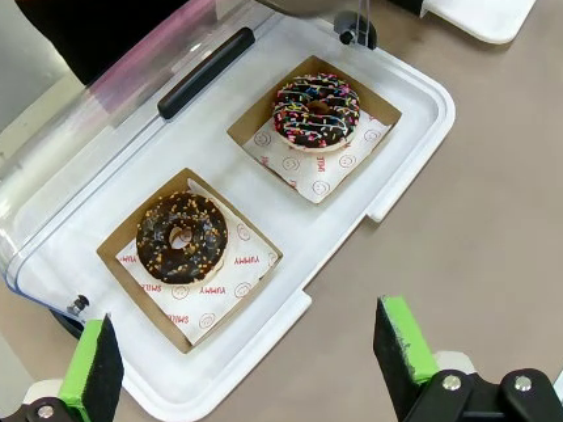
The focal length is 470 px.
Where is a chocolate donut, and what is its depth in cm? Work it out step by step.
Position in the image: (182, 212)
Edge pixels: (136, 237), (227, 237)
Size in the image = 227 - 136 = 91 px
Physical size ≈ 9.1 cm
Depth = focal length * physical size / size in the image = 470 * 9.1 / 91 = 47.0 cm
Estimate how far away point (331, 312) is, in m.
0.43
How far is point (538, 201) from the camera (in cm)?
44.7
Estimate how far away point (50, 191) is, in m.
0.51
